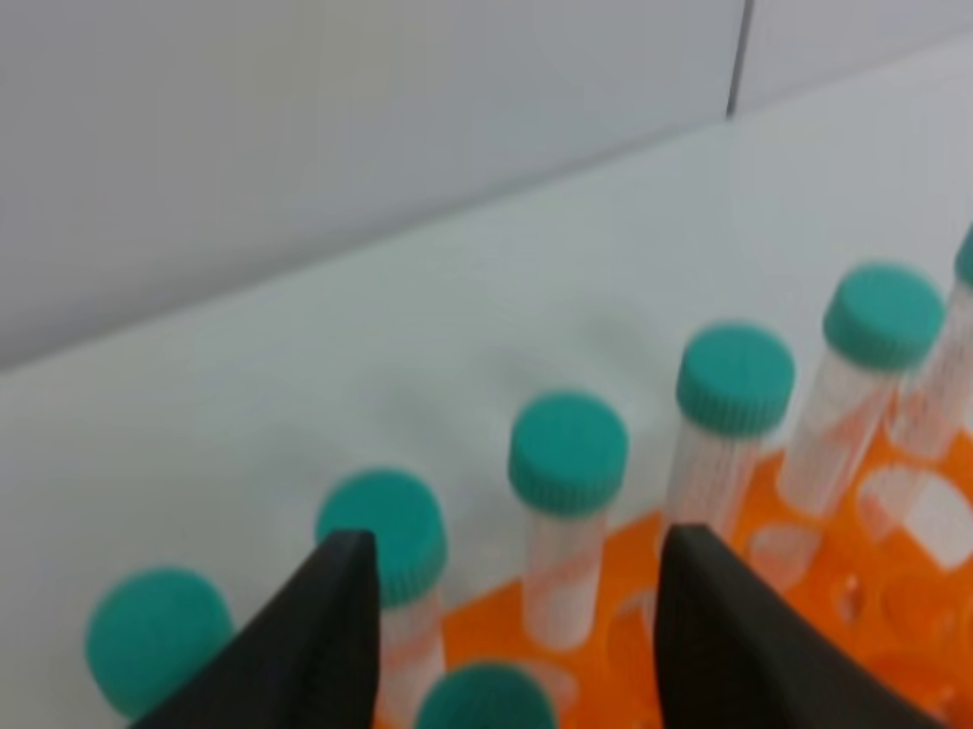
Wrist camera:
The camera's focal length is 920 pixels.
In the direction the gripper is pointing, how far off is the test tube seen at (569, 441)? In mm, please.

38 mm forward.

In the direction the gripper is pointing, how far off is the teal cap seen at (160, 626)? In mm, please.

14 mm forward.

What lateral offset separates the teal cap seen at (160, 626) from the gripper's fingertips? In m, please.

Around 0.055 m to the left.

